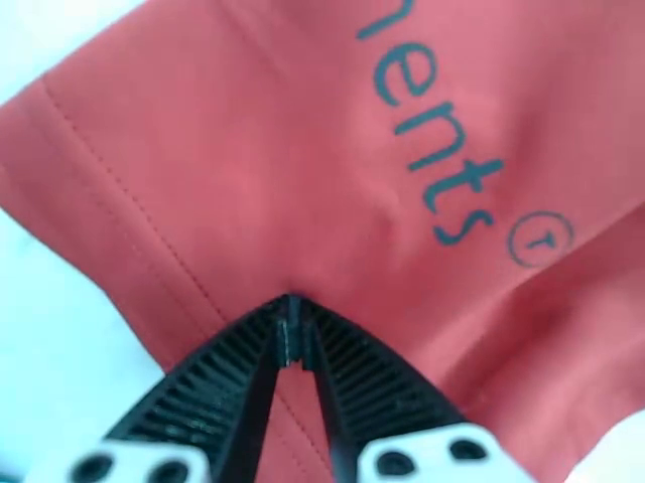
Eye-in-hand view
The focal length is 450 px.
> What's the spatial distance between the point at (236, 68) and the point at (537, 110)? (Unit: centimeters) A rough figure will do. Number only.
8
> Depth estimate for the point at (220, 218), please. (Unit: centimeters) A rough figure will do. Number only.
12
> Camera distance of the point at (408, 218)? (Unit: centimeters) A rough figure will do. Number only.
12
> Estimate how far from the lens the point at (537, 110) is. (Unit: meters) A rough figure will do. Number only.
0.12
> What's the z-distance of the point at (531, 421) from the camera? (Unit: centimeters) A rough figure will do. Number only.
13
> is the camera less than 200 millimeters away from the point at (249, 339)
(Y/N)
Y
